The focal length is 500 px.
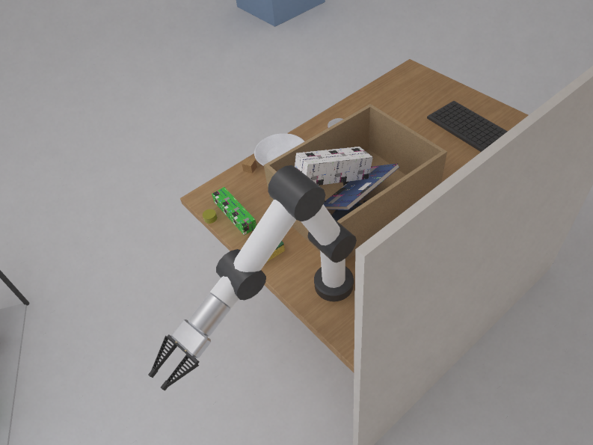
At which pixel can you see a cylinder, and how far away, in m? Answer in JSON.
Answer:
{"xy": [209, 216], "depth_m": 1.480}

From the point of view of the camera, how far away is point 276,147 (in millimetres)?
1685

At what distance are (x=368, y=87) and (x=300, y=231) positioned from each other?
0.737 metres

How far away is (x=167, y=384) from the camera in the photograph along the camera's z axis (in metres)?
1.027

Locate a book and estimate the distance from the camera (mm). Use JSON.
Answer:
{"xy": [359, 188], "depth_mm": 1391}

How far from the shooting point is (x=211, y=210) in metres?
1.496

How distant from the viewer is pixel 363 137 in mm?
1588

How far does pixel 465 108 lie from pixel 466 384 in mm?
950

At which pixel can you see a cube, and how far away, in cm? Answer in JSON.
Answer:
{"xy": [249, 165], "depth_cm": 159.4}

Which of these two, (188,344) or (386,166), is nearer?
(188,344)

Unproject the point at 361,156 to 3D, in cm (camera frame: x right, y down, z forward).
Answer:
(17.8, -18.0, 137.8)

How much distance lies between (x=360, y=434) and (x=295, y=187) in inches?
33.22

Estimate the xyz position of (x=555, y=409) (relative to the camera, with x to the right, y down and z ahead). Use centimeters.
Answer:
(85.5, 61.6, 165.9)

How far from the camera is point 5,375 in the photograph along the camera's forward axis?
1890 mm

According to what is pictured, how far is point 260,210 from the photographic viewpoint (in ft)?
4.946

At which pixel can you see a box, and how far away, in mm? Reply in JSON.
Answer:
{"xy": [335, 164], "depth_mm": 1342}

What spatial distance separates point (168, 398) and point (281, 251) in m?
0.794

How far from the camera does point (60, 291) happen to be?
2.140 meters

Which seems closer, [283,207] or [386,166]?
[283,207]

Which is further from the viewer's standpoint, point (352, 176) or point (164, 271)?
point (164, 271)

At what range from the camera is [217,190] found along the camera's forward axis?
152.4 cm
